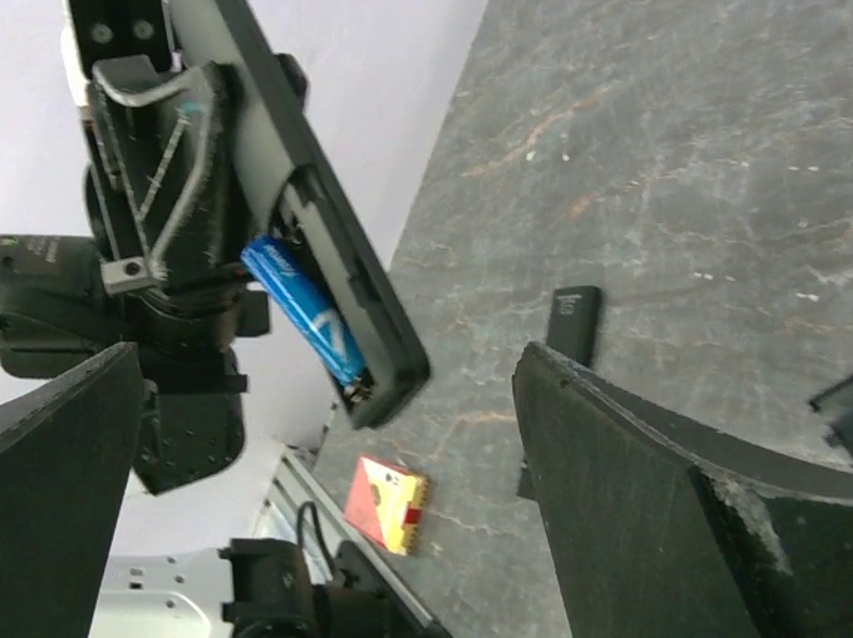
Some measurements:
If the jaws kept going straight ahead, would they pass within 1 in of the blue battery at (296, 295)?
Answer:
yes
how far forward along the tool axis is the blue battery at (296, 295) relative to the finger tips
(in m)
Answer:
roughly 0.025 m
